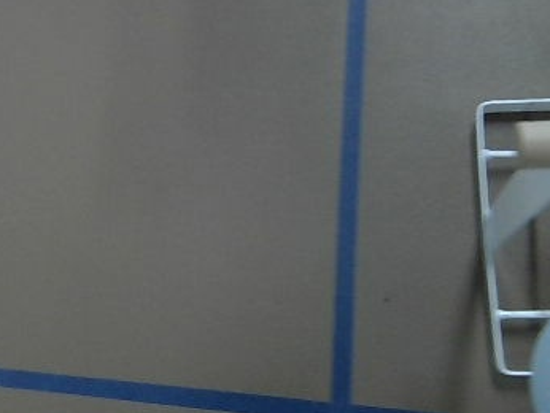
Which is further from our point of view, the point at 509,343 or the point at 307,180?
the point at 307,180

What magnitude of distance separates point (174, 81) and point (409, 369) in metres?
0.200

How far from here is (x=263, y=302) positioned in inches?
15.14

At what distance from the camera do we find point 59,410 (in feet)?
1.272

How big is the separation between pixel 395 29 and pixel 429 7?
0.022m

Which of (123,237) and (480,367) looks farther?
(123,237)

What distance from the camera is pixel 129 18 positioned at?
1.408 feet

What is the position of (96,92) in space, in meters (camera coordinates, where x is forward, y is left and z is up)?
(0.422, 0.105, 0.067)

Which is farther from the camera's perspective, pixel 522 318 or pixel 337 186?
pixel 337 186

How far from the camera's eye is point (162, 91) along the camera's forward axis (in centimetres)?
41.7

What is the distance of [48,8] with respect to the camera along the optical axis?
0.438 metres

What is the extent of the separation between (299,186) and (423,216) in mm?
65

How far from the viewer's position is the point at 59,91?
42.6 centimetres

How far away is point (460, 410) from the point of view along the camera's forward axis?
362mm

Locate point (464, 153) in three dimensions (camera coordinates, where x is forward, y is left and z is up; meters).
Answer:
(0.386, -0.096, 0.027)

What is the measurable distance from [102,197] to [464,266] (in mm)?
196

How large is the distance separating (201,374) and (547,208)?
0.191 m

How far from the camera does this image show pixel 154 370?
38.5 cm

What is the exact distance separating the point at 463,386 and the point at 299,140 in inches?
5.79

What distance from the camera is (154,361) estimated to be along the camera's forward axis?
386 millimetres

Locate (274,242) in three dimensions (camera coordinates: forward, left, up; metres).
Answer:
(0.390, 0.001, -0.019)
